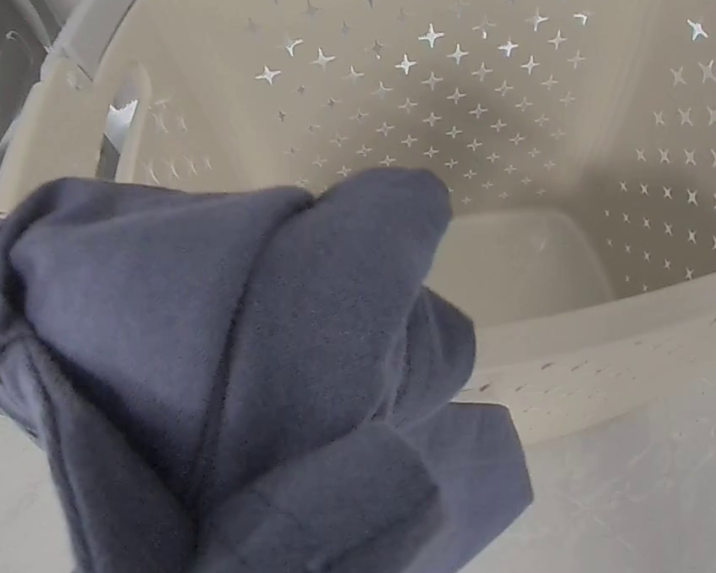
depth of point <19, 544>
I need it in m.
0.352 m.
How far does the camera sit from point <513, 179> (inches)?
17.5 in.
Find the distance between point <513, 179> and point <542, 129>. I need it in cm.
6.9 cm.
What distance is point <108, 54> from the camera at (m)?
0.166 m.
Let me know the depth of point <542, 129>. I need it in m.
0.384 m.
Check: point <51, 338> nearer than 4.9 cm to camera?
Nope.
